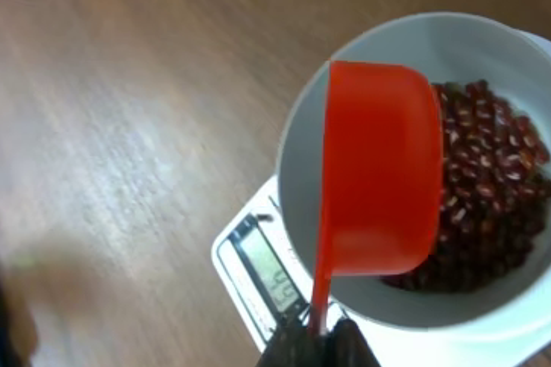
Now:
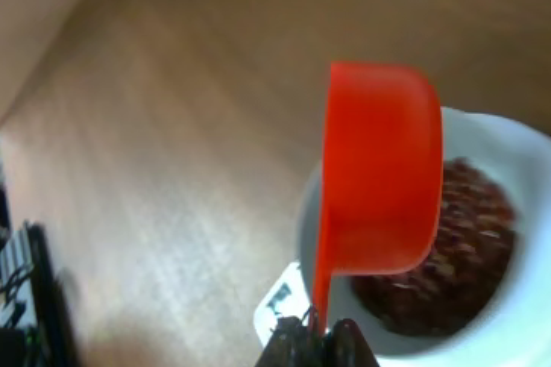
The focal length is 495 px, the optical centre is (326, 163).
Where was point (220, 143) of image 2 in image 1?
[163, 41]
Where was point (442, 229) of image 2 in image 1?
[457, 168]
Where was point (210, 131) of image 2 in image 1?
[149, 25]
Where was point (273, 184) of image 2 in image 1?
[231, 95]
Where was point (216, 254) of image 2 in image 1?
[161, 174]
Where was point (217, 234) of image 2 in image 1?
[162, 150]
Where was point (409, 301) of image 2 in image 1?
hidden
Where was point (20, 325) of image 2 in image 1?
out of view
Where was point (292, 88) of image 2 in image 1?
out of view
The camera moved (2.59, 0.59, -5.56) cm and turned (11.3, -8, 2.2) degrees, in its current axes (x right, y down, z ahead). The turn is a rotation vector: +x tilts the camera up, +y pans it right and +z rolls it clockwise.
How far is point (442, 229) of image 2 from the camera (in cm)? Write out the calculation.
In image 1: (457, 168)
Lens distortion: small
Without the rotation = (457, 168) rotated by (-11.3, 8, -2.2) degrees = (540, 263)
Disparity in x = 540 - 442 = 98 px
Pixels from centre = 540 - 326 = 214 px
Depth = (focal length * move right - pixels from centre * move ahead) / disparity = (495 * 2.59 - 214 * (-5.56)) / 98 = (1282.05 - (-1189.84)) / 98 = 2471.89 / 98 = 25.2 cm
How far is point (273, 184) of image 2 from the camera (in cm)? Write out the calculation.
In image 1: (231, 95)
Lens distortion: small
Without the rotation = (231, 95) rotated by (-11.3, 8, -2.2) degrees = (301, 196)
Disparity in x = 301 - 273 = 28 px
Pixels from centre = 301 - 326 = -25 px
Depth = (focal length * move right - pixels from centre * move ahead) / disparity = (495 * 2.59 - (-25) * (-5.56)) / 28 = (1282.05 - 139) / 28 = 1143.05 / 28 = 40.8 cm
